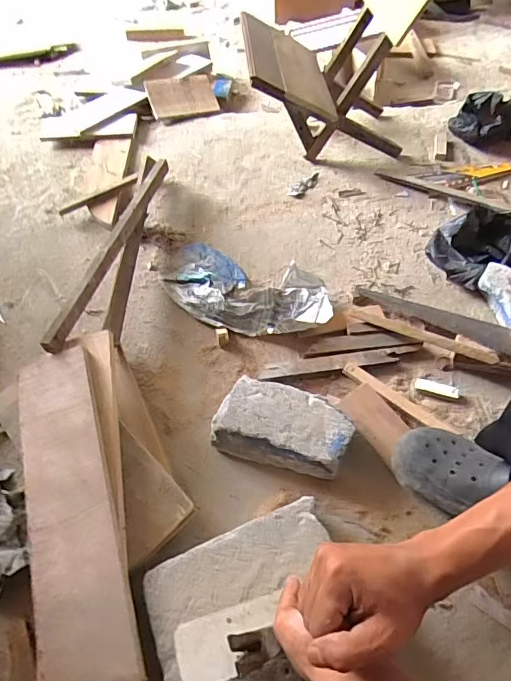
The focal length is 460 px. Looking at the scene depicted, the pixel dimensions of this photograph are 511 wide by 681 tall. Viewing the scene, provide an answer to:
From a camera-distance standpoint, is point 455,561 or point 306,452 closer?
point 455,561

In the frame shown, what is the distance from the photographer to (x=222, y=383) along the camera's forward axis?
839 mm

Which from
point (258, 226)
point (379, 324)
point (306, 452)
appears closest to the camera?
point (306, 452)

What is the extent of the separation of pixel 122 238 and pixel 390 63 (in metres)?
1.203

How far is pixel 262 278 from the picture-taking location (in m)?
0.999

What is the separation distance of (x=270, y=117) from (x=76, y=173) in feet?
1.933

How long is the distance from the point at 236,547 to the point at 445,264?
0.687 m

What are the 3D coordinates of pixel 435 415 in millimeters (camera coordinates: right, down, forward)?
(300, 125, 773)

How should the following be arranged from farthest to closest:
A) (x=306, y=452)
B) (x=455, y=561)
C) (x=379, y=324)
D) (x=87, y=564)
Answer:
(x=379, y=324)
(x=306, y=452)
(x=87, y=564)
(x=455, y=561)

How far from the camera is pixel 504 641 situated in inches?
23.35

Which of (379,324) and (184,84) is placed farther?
(184,84)

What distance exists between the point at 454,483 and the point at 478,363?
282mm

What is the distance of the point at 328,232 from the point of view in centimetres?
107.2

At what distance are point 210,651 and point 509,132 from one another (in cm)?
136.6

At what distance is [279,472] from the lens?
0.737 meters

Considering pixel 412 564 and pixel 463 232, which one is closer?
pixel 412 564

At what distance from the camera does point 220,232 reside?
107.6cm

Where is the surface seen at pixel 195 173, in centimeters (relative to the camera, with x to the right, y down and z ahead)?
(-15.7, -43.5, 120.5)

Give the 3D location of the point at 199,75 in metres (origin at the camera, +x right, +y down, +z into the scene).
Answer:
(-0.168, -0.797, 1.392)

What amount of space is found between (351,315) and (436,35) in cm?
156.4

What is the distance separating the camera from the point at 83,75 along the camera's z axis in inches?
63.48

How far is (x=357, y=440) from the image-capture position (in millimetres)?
744

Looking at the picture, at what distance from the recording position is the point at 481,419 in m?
0.775
